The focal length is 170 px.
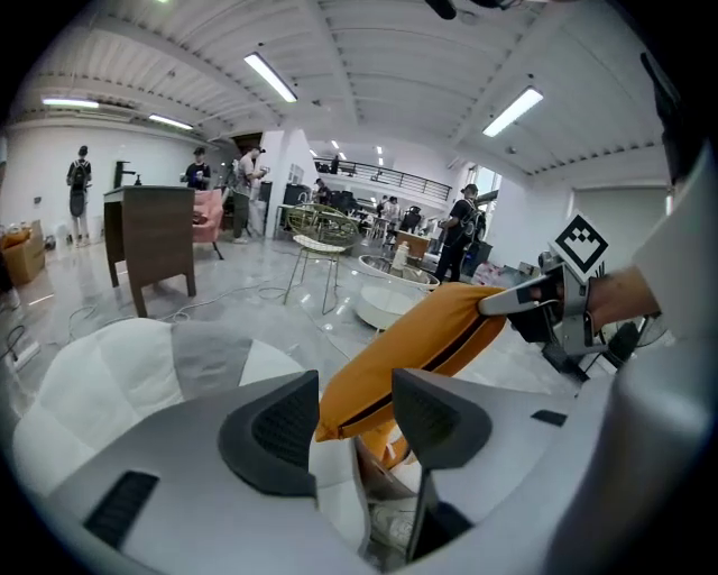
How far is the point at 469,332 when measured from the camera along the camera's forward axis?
0.192 meters

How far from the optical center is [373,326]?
1240 mm

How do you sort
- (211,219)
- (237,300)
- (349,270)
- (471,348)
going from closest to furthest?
(471,348), (237,300), (211,219), (349,270)

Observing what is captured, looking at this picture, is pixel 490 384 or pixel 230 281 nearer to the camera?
pixel 490 384

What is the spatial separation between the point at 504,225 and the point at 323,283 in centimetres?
438.0

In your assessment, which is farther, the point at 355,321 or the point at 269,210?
the point at 269,210

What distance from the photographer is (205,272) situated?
4.440 ft

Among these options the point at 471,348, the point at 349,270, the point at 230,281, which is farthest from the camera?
the point at 349,270

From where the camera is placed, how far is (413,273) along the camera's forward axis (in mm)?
1141

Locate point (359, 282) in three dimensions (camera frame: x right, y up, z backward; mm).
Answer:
(70, 70, -2081)

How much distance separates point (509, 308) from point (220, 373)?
660 mm

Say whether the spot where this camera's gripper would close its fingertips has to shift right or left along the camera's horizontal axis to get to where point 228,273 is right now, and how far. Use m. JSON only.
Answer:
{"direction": "left", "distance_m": 1.257}

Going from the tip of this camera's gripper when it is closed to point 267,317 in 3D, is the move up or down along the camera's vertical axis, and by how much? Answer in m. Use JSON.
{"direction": "down", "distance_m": 0.139}

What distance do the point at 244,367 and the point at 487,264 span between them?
3.852 meters

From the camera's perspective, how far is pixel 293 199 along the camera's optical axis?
3.462m

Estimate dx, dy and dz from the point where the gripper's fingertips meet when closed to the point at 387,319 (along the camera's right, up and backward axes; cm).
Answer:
(21.6, -15.6, -98.9)

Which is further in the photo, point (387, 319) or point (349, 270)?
point (349, 270)

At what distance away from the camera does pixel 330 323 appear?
3.771 ft

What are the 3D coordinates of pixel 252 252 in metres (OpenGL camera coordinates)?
(-1.501, 0.537, -2.275)

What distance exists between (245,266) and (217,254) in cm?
62.9

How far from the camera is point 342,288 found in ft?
5.929

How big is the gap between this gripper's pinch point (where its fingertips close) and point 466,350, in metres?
0.158

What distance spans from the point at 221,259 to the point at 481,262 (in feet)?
15.297

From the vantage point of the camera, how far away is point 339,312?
1.316 meters

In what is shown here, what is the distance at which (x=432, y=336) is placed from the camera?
20.4cm

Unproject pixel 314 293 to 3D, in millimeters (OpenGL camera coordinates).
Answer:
(-360, -51, -1525)

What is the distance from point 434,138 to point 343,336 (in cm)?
384.6
